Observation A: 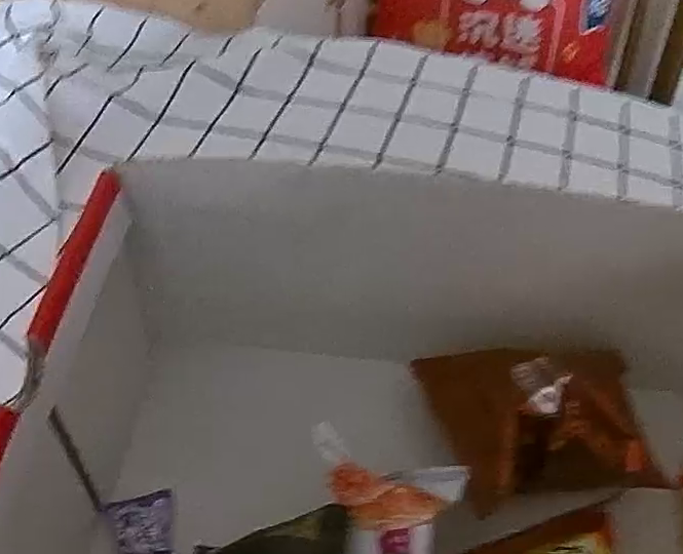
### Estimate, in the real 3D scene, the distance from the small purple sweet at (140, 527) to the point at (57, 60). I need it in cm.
Approximately 35.2 centimeters.

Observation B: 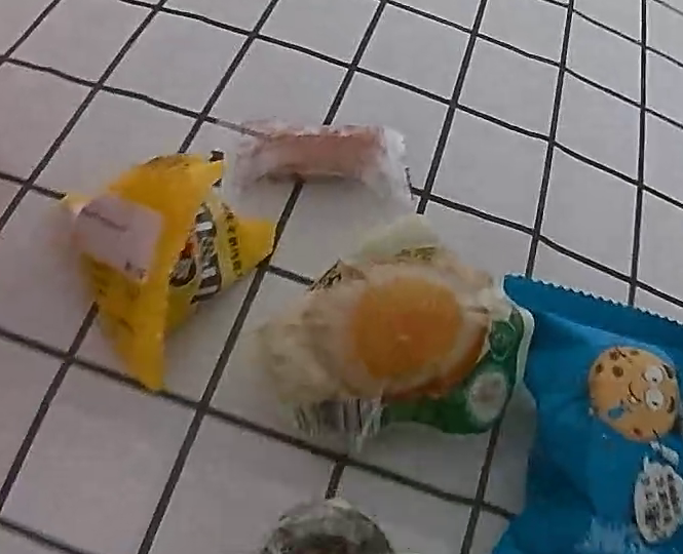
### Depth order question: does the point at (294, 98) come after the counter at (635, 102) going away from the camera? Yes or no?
No

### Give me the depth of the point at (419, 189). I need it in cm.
Looks like 24.5 centimeters.

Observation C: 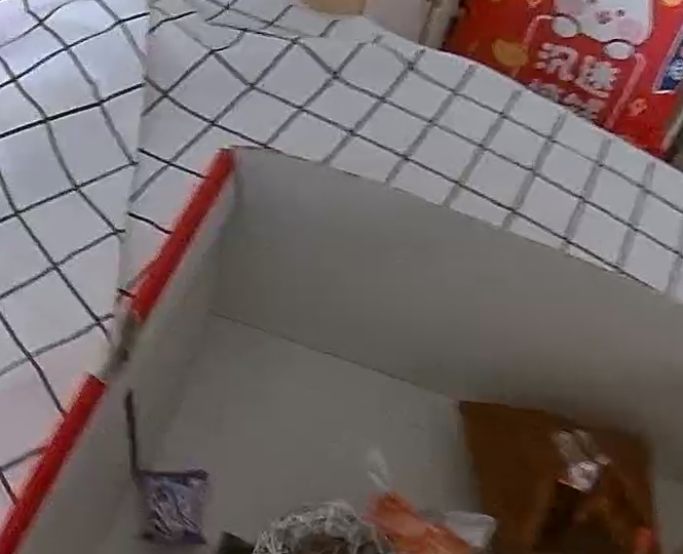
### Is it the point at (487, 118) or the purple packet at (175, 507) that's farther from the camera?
I think the point at (487, 118).

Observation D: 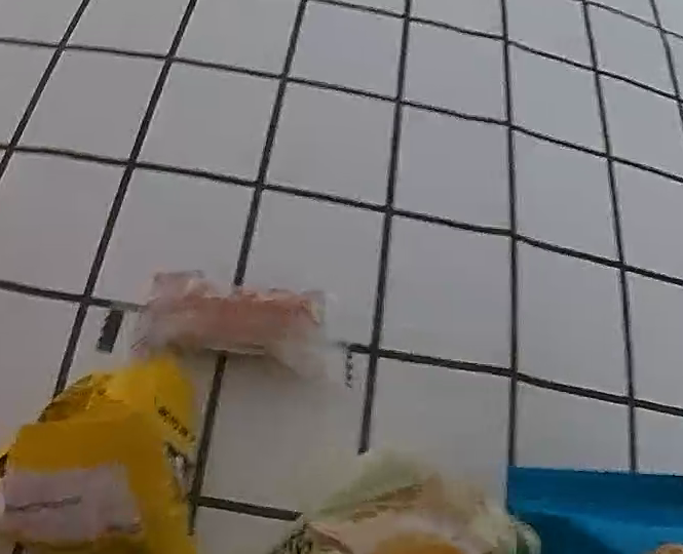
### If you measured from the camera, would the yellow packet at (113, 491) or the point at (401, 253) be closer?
The yellow packet at (113, 491) is nearer.

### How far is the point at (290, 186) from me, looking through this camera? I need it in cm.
Close to 22.1 centimeters.

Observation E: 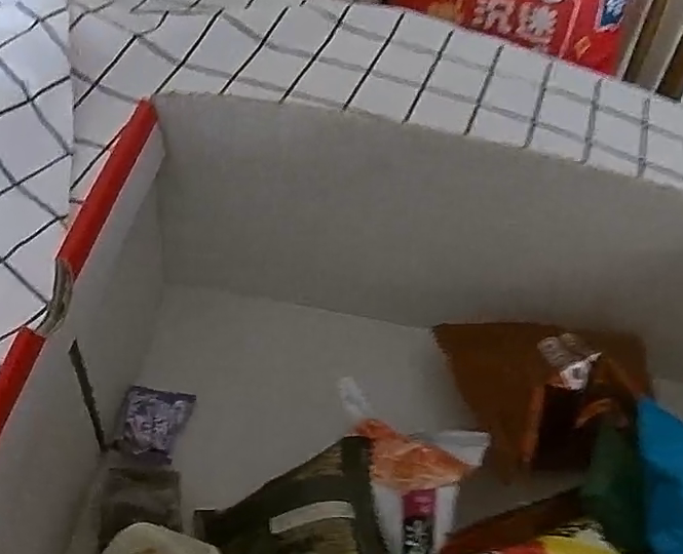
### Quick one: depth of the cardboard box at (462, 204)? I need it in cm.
Roughly 30.8 centimeters.

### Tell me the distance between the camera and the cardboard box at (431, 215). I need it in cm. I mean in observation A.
About 30.5 centimeters.

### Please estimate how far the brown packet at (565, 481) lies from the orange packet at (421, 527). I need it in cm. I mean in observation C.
About 6.5 centimeters.

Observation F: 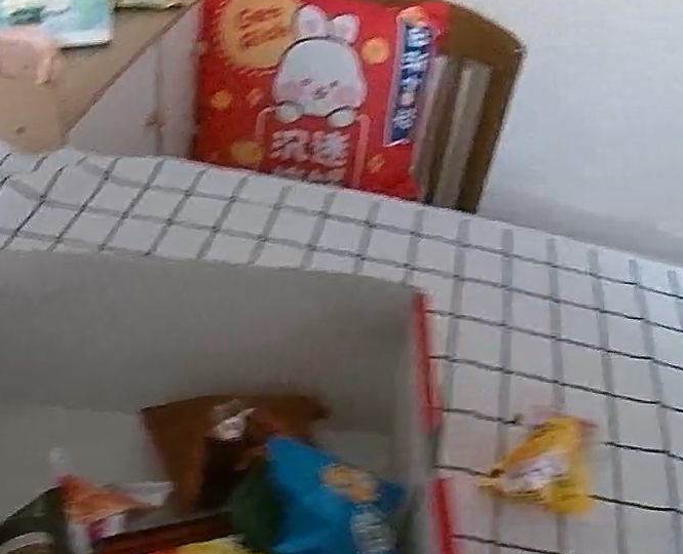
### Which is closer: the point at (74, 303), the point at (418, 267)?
Closer: the point at (74, 303)

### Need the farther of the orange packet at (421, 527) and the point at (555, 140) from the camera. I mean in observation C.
It would be the point at (555, 140).

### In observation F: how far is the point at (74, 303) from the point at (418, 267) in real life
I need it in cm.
I get 28.0 centimeters.

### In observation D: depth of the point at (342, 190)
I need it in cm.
Roughly 22.4 centimeters from the viewpoint.

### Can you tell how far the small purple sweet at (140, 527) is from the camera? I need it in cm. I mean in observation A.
It's roughly 29.3 centimeters from the lens.

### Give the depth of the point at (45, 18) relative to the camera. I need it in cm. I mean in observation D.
That's 24.5 centimeters.

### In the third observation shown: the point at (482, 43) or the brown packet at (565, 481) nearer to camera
The brown packet at (565, 481).

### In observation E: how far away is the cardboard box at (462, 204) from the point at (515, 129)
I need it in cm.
They're about 19.4 centimeters apart.

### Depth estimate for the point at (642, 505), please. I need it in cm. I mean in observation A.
I'd say 30.8 centimeters.

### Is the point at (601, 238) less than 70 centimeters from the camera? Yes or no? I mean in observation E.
Yes

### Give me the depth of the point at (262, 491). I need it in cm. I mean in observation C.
Estimated at 32.1 centimeters.

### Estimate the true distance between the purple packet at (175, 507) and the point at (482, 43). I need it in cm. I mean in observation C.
Best guess: 83.6 centimeters.

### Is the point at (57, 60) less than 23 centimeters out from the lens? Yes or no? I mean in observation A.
No

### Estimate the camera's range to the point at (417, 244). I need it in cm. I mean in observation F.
Looks like 60.9 centimeters.

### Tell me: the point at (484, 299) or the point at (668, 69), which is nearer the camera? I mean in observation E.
The point at (484, 299) is the nearer one.

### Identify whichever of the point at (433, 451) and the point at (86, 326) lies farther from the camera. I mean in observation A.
the point at (433, 451)

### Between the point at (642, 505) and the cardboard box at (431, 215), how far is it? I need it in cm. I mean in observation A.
Approximately 15.5 centimeters.

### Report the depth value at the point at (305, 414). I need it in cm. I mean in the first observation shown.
Looks like 33.9 centimeters.

